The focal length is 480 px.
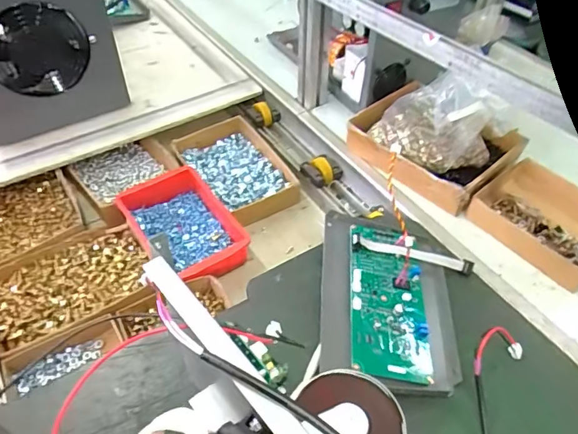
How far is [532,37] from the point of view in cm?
105.9

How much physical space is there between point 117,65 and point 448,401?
0.883 m

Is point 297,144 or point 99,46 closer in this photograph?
point 297,144

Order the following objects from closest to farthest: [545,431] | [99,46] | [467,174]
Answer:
[545,431], [467,174], [99,46]

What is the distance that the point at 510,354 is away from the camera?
54.3 centimetres

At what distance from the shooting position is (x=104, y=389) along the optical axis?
0.518 meters

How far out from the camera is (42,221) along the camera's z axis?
761mm

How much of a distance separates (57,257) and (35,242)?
0.193 feet

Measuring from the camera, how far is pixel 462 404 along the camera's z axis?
50.3 cm

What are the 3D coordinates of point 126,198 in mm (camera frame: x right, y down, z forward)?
(-255, -29, 759)

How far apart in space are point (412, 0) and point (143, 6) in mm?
665

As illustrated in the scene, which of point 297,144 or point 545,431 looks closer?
point 545,431

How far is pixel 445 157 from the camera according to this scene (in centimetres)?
69.9

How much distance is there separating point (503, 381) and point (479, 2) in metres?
0.800

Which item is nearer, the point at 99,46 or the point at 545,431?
the point at 545,431

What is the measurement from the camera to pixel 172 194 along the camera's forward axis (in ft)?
2.619

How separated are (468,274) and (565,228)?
0.175 meters

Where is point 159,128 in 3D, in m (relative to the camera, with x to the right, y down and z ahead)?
(-0.232, -0.159, 0.869)

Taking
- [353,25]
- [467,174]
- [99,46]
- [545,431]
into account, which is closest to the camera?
[545,431]

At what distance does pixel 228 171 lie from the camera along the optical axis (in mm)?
837

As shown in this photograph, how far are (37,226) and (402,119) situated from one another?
594 millimetres

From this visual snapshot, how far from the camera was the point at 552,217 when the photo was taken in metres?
0.685

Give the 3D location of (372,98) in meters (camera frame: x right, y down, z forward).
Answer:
(0.141, -0.200, 0.816)
